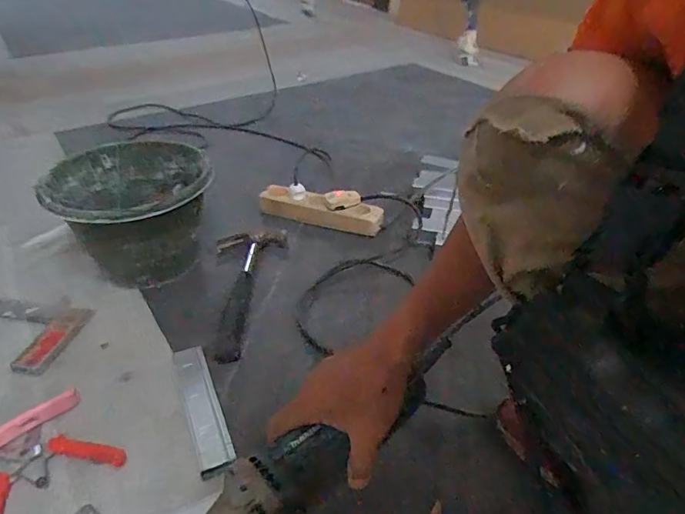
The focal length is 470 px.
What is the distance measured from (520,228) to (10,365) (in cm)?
66.0

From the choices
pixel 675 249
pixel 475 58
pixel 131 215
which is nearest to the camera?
pixel 675 249

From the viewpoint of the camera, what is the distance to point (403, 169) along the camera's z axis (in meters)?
1.233

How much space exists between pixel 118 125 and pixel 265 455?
110.9cm

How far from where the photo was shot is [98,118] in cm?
133.8

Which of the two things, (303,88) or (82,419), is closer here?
(82,419)

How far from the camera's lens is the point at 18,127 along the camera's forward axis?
4.346ft

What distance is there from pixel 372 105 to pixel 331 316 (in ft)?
3.250

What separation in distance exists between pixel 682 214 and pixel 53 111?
153.5 cm

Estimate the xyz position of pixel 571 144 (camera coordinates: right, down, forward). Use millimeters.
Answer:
(117, -57, 241)

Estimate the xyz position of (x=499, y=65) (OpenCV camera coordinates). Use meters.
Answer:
(0.639, -0.776, 1.916)

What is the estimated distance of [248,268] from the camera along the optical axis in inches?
30.96

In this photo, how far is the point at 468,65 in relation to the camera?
6.026 feet

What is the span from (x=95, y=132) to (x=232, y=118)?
48.2cm

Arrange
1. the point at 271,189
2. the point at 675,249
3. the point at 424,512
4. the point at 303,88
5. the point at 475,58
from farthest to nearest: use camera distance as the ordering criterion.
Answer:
the point at 475,58
the point at 303,88
the point at 271,189
the point at 424,512
the point at 675,249

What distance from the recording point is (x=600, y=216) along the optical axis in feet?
0.796

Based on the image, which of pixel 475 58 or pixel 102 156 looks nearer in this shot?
pixel 102 156

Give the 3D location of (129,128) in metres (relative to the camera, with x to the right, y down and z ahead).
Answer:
(-0.555, -0.336, 1.232)

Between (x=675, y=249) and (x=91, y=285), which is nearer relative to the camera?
(x=675, y=249)

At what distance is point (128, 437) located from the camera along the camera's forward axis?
532 mm

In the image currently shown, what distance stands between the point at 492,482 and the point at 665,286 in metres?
0.353

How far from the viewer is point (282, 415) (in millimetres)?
423

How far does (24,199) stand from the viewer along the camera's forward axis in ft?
4.017
